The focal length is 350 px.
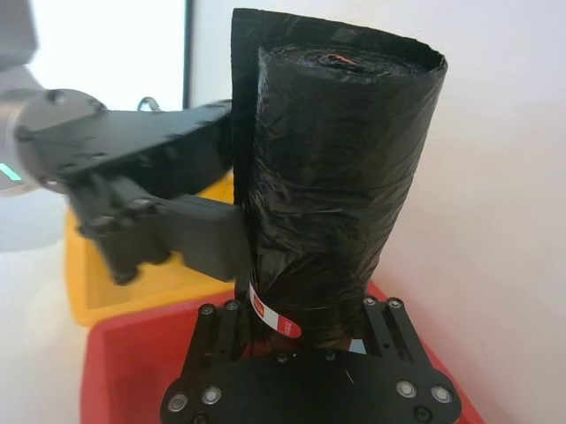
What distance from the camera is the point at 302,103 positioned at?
77 mm

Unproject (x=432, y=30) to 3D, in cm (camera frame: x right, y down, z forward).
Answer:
(11.9, -14.7, 27.8)

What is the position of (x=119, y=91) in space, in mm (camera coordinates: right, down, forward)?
(-345, -253, 723)

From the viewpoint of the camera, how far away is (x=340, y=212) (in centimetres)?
9.1

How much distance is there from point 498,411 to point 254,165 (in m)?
0.29

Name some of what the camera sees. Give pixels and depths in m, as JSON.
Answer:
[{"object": "bag", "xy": [332, 169], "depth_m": 0.084}]

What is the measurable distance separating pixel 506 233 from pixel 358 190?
0.702ft

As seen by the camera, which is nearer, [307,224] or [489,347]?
[307,224]

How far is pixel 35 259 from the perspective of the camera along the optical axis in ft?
1.19

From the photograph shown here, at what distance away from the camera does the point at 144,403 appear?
271 millimetres

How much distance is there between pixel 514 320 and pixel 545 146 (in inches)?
4.88

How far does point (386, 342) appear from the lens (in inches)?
4.99

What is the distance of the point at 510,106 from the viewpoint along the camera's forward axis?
0.767ft

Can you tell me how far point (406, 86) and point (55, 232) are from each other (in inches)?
17.11

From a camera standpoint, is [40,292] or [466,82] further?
[40,292]

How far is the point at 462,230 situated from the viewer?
0.28m

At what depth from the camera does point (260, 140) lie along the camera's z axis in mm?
92

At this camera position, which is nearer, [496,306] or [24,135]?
[24,135]
